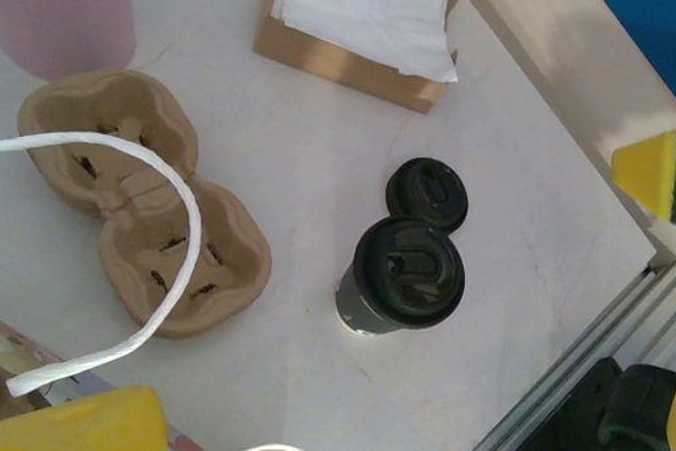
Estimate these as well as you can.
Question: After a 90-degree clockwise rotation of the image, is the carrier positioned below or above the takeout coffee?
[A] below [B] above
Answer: [B] above

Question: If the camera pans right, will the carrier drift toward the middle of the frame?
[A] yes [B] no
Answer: [B] no

